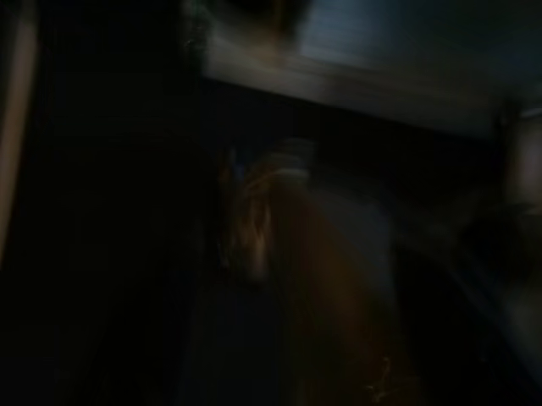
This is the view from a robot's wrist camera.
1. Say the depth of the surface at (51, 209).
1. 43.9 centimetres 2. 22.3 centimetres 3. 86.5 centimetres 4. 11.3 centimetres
1
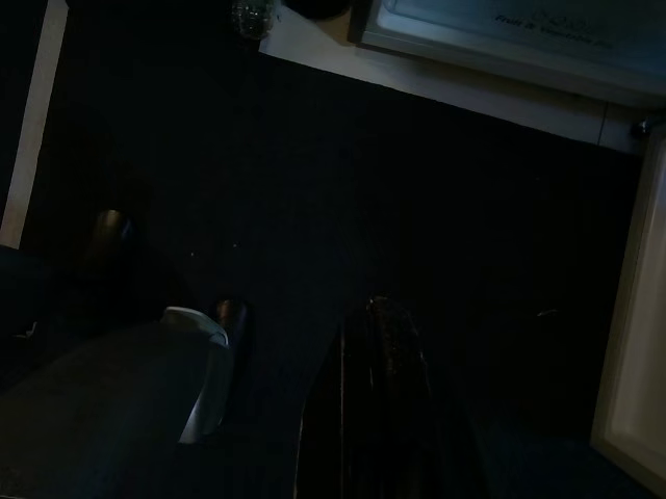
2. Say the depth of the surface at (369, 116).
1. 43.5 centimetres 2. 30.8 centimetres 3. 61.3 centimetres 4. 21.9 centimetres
3
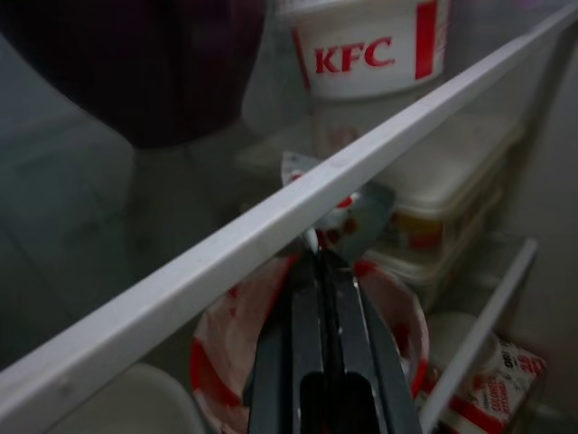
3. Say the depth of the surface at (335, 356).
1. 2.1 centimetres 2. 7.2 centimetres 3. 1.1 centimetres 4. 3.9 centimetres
2
